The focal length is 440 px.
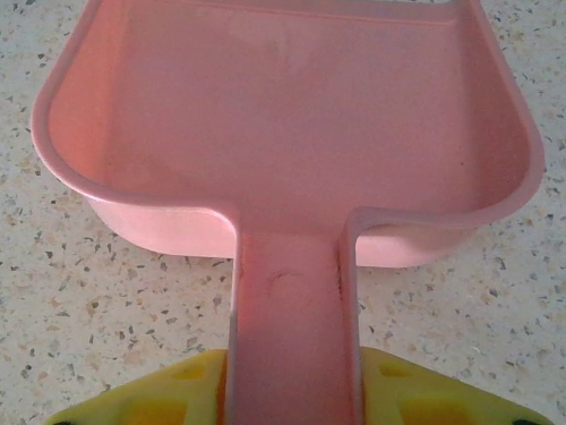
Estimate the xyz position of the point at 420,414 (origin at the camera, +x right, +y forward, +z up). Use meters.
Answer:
(0.022, 0.070, -0.032)

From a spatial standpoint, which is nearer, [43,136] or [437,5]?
[43,136]

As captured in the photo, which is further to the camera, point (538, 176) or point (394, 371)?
point (538, 176)

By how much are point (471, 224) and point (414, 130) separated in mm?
64

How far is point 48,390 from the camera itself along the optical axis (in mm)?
127

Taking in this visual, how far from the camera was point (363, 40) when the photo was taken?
0.175 meters

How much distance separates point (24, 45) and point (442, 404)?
187 mm

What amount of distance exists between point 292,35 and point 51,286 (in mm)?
125

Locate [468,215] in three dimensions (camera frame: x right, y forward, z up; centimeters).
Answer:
(4.3, 10.3, -0.1)

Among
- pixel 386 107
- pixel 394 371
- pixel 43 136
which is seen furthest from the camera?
pixel 386 107

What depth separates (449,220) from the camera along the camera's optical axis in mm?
102

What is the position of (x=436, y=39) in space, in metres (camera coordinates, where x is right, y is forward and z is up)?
(0.062, 0.178, 0.070)

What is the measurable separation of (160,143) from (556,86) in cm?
15.5

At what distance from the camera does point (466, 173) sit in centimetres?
15.1

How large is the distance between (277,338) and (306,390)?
0.011 meters

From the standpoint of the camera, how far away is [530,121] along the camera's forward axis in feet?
0.409

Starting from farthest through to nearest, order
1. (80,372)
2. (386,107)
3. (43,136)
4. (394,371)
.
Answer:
(386,107) → (80,372) → (43,136) → (394,371)

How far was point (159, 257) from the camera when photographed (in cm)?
14.3

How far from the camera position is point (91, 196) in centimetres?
9.8

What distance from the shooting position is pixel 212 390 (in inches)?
3.03

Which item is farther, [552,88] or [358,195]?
[552,88]

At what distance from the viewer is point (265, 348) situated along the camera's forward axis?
87mm

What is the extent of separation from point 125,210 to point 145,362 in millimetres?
56
